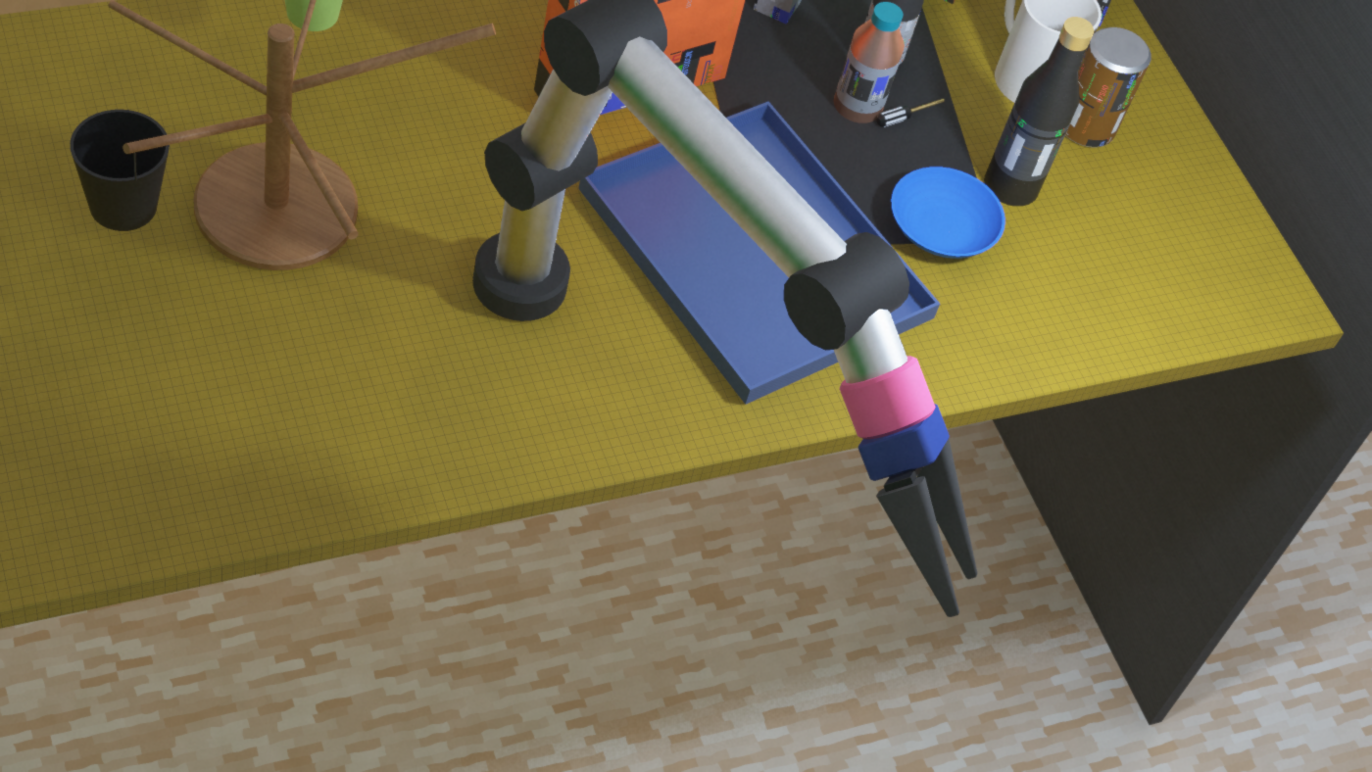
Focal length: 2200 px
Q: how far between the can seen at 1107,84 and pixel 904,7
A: 0.23 meters
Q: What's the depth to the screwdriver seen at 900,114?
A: 2.33 meters
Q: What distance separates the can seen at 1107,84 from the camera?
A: 2.29 meters
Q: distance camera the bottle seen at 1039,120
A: 2.20 meters
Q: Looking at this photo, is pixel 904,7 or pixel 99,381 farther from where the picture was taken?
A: Pixel 904,7
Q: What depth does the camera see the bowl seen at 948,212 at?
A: 2.27 meters
